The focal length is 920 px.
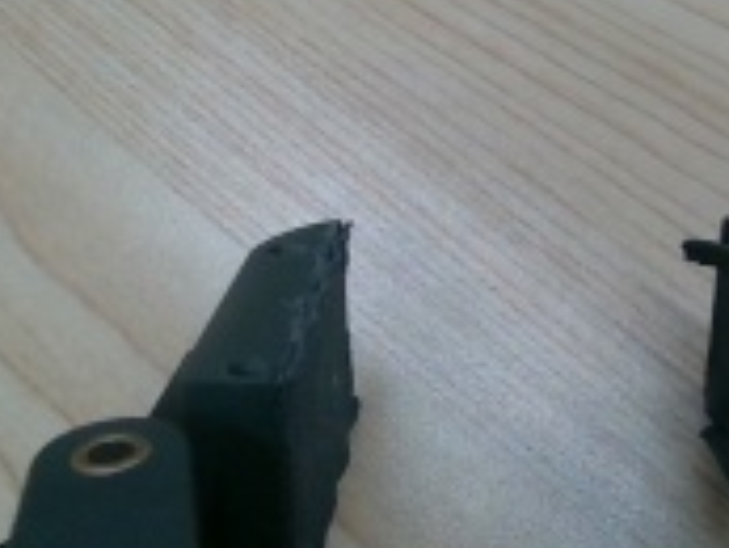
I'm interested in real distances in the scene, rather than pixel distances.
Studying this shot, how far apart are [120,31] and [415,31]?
0.154 ft

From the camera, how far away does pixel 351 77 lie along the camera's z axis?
0.453ft

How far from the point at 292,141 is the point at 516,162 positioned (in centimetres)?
3.2

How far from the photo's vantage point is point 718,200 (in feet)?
0.393

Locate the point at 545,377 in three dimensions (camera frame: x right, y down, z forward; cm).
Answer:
(2.3, 1.3, 11.2)

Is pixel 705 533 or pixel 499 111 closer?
pixel 705 533

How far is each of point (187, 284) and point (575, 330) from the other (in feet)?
0.168

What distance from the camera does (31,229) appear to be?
13.2 centimetres

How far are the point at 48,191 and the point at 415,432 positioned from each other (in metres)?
0.064

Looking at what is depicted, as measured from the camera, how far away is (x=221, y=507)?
6.6 cm

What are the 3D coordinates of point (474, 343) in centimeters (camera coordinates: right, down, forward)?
(1.4, 0.9, 11.5)

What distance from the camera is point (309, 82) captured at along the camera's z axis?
5.45 inches

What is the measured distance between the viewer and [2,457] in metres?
0.117

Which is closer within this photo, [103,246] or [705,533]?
[705,533]

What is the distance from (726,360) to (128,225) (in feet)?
0.270

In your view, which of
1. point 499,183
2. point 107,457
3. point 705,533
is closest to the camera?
point 107,457

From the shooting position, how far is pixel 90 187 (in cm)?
13.5

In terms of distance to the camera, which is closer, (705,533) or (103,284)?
(705,533)

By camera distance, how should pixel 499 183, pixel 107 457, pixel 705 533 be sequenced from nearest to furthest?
pixel 107 457 → pixel 705 533 → pixel 499 183

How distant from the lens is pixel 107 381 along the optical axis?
0.393 ft

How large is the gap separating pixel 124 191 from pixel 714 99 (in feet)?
0.280

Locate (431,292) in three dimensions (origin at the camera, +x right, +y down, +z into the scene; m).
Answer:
(0.009, 0.002, 0.119)

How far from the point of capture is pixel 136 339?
0.401 feet
